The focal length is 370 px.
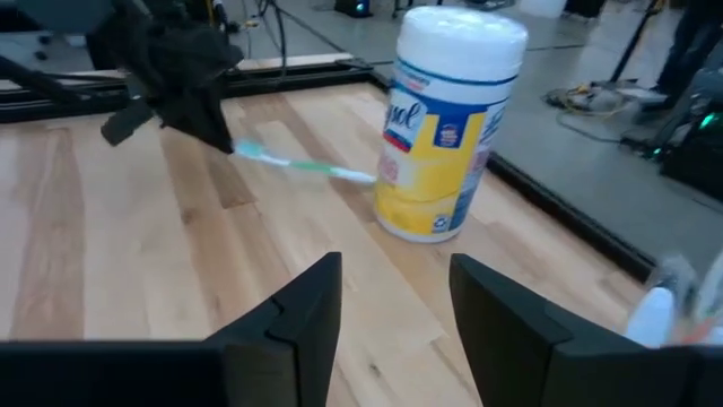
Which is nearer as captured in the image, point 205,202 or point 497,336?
point 497,336

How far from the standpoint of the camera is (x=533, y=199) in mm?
476

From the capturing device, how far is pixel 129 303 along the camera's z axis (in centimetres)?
30.7

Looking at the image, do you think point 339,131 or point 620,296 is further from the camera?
point 339,131

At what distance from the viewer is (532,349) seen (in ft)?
0.207

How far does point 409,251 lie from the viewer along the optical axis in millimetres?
387

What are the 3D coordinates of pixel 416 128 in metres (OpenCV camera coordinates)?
(0.048, -0.066, 0.320)

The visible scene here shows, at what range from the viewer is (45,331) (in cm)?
28.1

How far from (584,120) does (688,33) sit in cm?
89.3

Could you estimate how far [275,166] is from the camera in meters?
0.485

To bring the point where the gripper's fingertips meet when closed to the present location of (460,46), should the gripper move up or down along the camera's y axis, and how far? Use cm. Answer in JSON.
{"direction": "up", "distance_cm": 13.6}

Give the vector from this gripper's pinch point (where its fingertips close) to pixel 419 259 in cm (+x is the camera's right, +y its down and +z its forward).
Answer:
(4.9, 3.8, 27.1)

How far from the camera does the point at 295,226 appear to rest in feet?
1.311

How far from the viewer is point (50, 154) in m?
0.455

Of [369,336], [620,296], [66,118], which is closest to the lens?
[369,336]

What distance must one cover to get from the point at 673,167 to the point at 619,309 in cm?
271.1

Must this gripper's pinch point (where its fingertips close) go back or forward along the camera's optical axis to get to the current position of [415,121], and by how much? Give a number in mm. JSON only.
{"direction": "forward", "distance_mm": 207}

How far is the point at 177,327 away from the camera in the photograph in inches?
11.60

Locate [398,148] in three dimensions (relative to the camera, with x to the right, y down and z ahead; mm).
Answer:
(34, -52, 344)

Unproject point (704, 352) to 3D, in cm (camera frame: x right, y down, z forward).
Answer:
(3.3, 1.4, 3.5)

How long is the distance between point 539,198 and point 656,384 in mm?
474

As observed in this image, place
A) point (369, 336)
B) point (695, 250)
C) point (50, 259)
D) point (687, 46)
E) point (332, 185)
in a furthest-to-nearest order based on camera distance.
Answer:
point (687, 46)
point (695, 250)
point (332, 185)
point (50, 259)
point (369, 336)

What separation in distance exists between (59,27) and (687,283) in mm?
430

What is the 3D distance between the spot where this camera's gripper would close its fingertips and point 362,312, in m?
0.226

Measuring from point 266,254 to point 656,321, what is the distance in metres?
0.303

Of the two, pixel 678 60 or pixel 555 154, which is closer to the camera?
pixel 555 154

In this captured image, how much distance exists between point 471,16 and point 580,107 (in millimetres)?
3414
